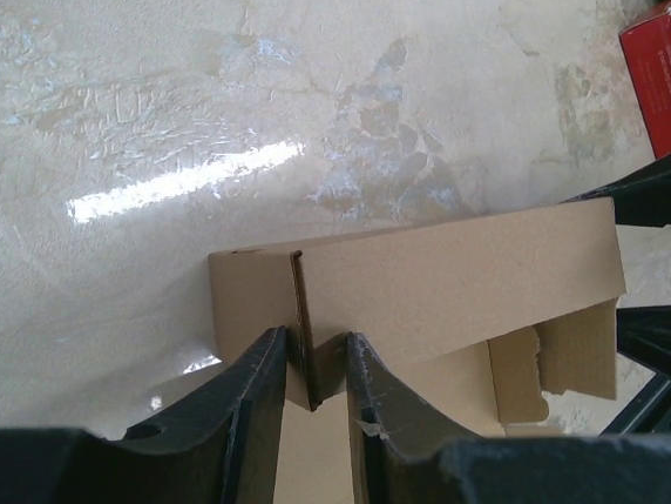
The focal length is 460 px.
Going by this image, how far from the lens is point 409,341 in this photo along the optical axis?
0.520 feet

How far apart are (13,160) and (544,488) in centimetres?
20.8

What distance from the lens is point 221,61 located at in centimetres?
21.9

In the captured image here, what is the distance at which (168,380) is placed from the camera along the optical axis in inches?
8.02

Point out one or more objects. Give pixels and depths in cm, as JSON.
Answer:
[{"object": "box", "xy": [451, 276], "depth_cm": 16.8}, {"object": "red carton", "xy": [662, 72], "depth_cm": 38.8}]

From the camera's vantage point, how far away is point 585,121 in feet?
1.215

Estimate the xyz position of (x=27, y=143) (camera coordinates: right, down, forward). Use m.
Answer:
(-0.121, -0.042, 0.180)

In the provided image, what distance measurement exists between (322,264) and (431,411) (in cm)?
6.9

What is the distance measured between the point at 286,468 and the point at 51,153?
18.0 centimetres

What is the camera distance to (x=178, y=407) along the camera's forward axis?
0.085 metres

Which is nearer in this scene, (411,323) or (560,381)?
(411,323)

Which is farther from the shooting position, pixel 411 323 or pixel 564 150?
pixel 564 150

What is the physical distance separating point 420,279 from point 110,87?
15.2 centimetres

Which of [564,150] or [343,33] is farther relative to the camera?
[564,150]

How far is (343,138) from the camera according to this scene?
0.253 meters

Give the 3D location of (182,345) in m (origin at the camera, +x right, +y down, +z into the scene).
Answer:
(-0.070, 0.043, 0.207)

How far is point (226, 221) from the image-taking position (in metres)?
0.219

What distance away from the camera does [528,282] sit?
189 mm
